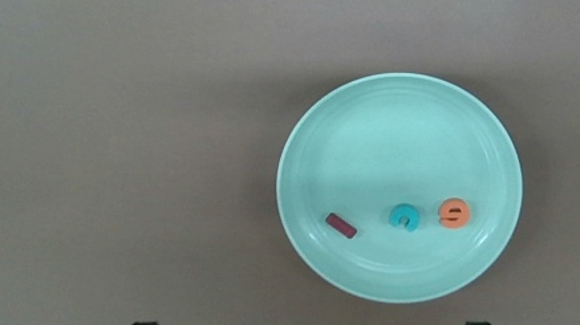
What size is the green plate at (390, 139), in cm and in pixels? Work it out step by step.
Real size ≈ 19.5 cm
Edge pixels: (278, 187), (520, 187)
Size in pixels = 520 - 278 = 242 px
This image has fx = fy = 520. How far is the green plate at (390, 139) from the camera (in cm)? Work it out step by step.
Depth = focal length · real size / size in pixels = 520 · 19.5 / 242 = 41.9 cm
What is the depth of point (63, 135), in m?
0.452
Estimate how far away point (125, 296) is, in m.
0.489
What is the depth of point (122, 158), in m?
0.453
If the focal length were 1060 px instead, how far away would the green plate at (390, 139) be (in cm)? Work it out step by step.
Depth = focal length · real size / size in pixels = 1060 · 19.5 / 242 = 85.4 cm
